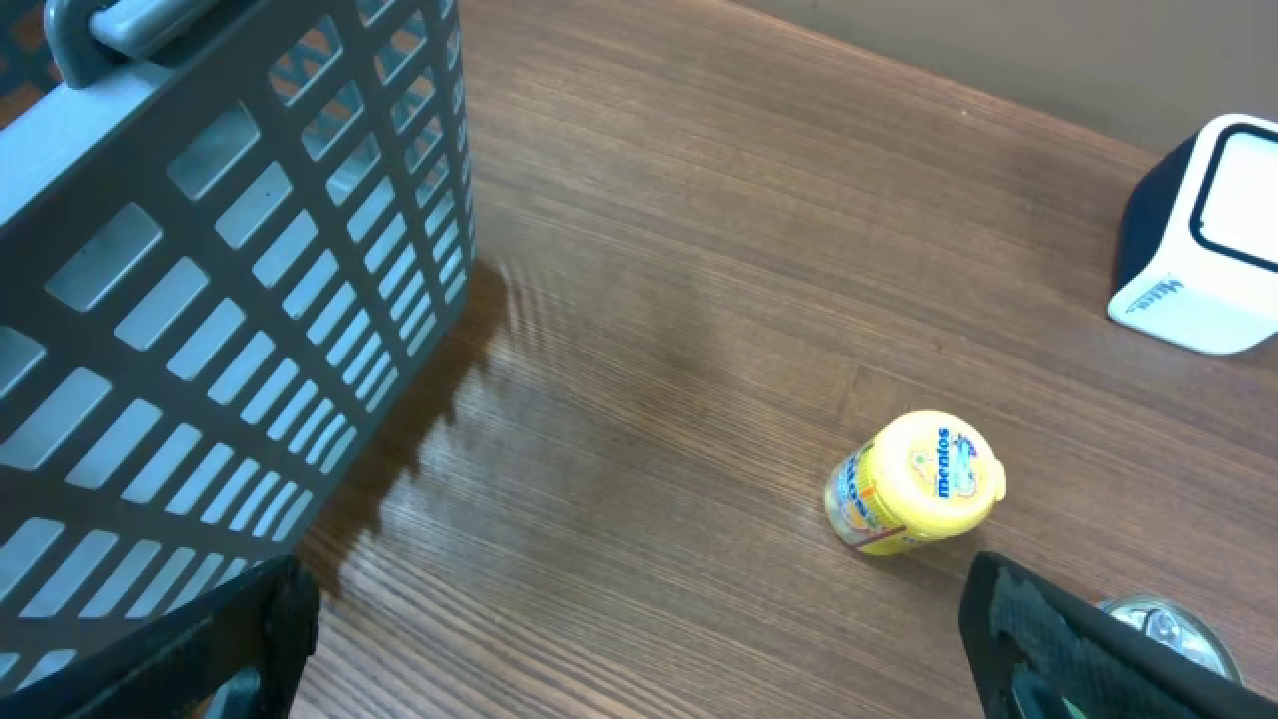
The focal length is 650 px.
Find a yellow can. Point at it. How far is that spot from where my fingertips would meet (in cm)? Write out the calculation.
Where the fingertips would meet: pixel (633, 590), depth: about 9.5 cm
Yellow can: pixel (915, 488), depth: about 28.5 cm
Ahead = object depth - fingertip depth = 28.5 - 9.5 = 19.0 cm
Right of the fingertips: about 12.2 cm
Down from the fingertips: about 2.2 cm
Distance = sqrt(ahead^2 + right^2 + down^2) = sqrt(19.0^2 + 12.2^2 + 2.2^2) = 22.7 cm
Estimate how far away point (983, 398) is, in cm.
40.8
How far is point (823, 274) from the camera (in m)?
0.440
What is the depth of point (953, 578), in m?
0.361
